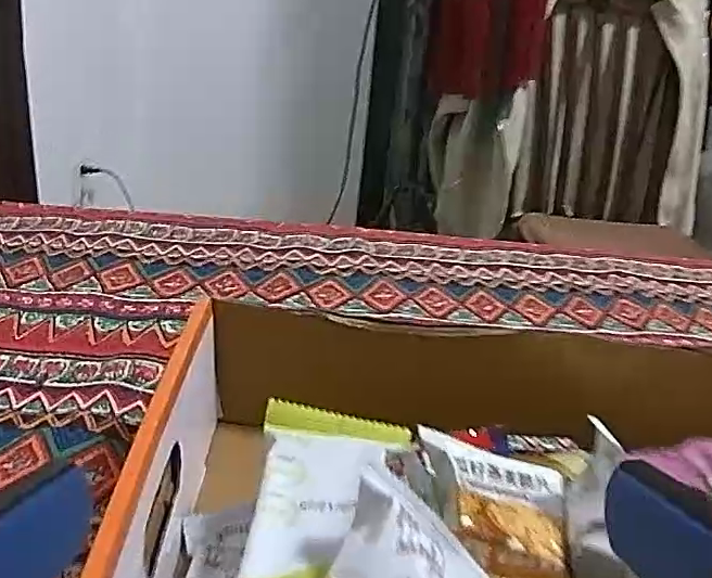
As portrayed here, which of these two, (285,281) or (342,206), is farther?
(342,206)

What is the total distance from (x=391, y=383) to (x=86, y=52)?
1346 mm

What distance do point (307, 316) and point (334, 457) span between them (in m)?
0.101

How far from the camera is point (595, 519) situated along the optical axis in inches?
10.55

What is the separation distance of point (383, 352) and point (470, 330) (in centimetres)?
4.2

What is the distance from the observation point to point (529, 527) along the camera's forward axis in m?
0.279

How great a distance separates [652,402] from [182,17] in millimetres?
1635

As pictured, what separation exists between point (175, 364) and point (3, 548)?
21.0 centimetres

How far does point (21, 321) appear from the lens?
1.537 ft

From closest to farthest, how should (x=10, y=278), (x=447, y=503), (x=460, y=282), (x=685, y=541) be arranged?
(x=685, y=541) < (x=447, y=503) < (x=10, y=278) < (x=460, y=282)

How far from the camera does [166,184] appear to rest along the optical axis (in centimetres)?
193.4

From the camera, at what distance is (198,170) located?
76.02 inches

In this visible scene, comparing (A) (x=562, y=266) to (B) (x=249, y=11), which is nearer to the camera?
(A) (x=562, y=266)

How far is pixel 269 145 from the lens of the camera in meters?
1.930

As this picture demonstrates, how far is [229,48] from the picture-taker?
71.51 inches

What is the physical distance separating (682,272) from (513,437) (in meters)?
0.328

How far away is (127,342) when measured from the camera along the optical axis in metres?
0.457

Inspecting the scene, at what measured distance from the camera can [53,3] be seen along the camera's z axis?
1.280 m

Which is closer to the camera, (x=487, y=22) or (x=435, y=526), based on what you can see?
(x=435, y=526)

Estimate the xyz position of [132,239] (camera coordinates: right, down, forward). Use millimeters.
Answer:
(-167, -37, 593)

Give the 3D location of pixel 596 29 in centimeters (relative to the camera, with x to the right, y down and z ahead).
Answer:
(48.3, -51.8, 152.4)

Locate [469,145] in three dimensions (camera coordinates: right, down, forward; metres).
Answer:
(0.223, -0.281, 1.573)

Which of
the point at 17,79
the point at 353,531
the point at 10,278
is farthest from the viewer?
the point at 17,79
